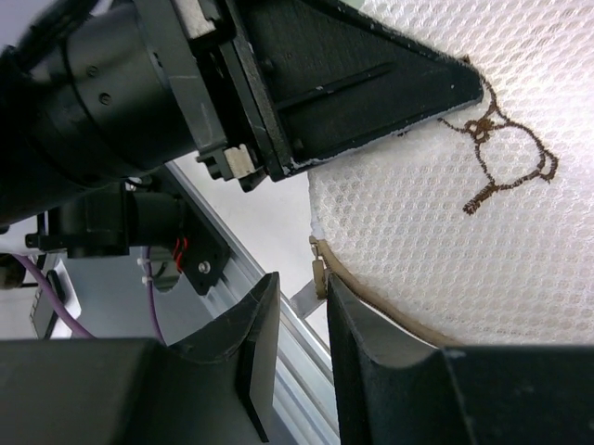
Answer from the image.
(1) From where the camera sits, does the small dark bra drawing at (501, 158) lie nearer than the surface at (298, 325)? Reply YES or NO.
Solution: YES
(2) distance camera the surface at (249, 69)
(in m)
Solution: 0.117 metres
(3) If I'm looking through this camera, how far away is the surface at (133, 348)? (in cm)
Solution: 3.6 centimetres
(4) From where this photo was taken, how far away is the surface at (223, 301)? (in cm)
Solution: 39.5 centimetres
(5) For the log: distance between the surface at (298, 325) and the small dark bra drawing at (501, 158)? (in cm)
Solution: 23.8 centimetres
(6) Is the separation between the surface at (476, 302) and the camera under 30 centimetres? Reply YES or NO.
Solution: YES
